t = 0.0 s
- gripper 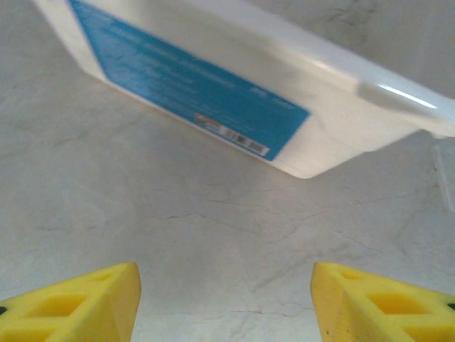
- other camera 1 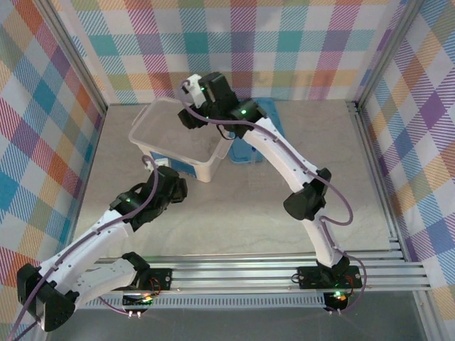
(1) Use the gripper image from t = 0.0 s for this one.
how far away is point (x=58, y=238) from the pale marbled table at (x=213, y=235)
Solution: 14 cm.
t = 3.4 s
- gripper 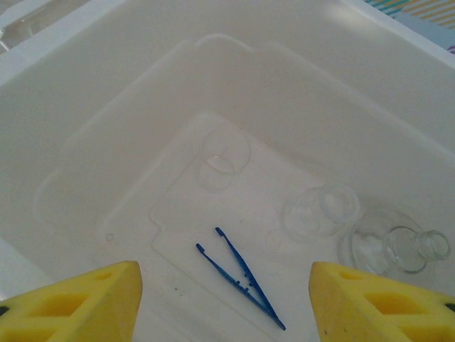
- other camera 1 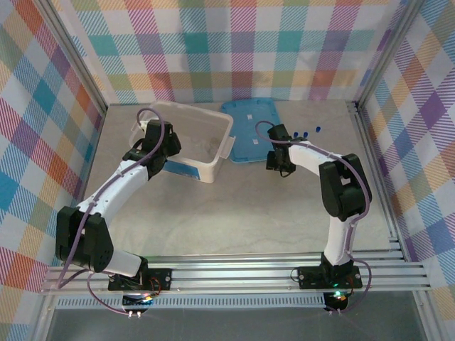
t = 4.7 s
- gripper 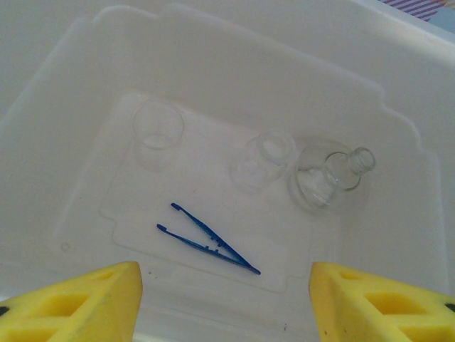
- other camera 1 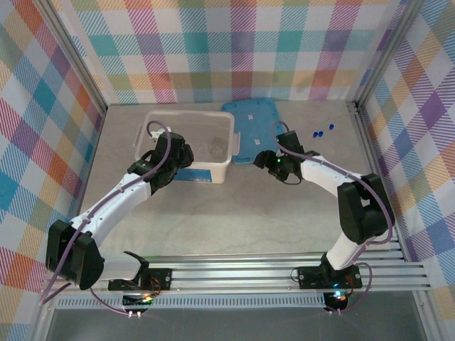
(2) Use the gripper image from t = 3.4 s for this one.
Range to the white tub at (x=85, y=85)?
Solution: 16 cm.
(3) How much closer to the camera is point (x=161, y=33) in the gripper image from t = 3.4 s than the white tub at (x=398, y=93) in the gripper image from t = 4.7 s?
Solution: 4 cm.
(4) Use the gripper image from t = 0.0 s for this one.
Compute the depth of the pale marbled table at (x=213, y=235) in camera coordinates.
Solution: 26 cm.
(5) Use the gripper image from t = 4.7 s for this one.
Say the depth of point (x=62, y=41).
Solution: 22 cm.
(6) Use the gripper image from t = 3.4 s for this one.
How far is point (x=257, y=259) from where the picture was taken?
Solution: 27 cm.
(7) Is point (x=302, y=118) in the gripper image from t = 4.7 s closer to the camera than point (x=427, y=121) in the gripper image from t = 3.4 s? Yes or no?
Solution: No.
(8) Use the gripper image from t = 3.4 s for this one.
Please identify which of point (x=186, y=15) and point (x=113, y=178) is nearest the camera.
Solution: Point (x=186, y=15).
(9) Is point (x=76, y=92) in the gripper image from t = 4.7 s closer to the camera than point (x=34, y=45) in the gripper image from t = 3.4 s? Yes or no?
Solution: No.
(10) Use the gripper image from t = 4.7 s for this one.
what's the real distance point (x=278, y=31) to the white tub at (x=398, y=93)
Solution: 11 cm.
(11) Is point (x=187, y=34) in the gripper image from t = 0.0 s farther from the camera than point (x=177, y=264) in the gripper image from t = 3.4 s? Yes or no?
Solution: No.
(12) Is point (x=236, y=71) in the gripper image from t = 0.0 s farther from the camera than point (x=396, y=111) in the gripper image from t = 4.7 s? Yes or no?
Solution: No.
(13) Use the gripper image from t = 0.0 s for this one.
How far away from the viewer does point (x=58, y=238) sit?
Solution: 24 cm.
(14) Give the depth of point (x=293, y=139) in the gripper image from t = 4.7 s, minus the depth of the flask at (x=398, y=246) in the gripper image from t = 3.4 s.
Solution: 9 cm.
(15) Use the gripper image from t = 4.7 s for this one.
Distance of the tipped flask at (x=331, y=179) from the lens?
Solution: 29 cm.
